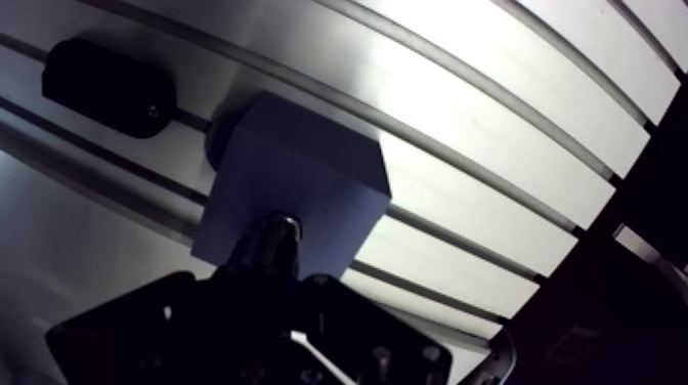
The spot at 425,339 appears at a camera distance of 10.2 centimeters.
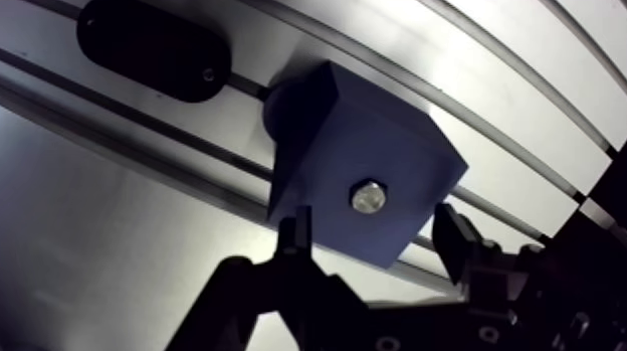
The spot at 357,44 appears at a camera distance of 22.4 centimeters.
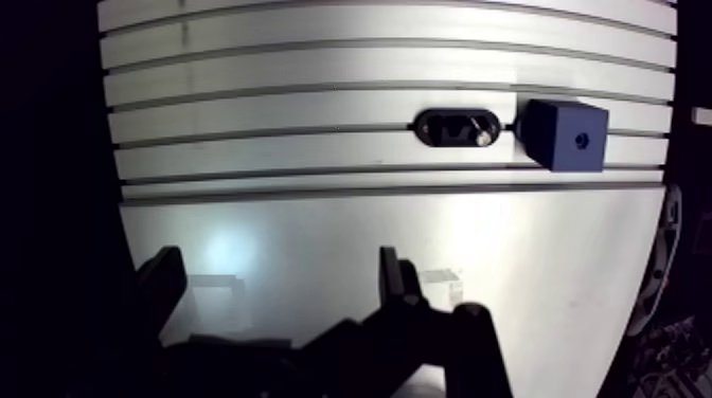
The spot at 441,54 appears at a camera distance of 43.7 centimeters.
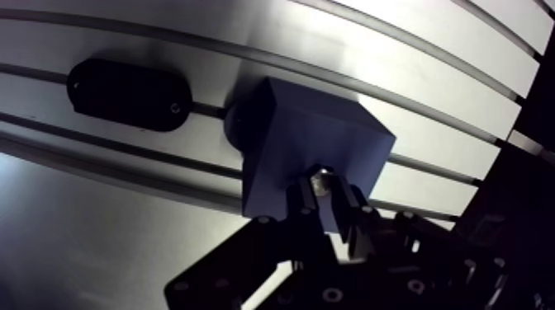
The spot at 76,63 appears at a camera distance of 21.0 centimeters.
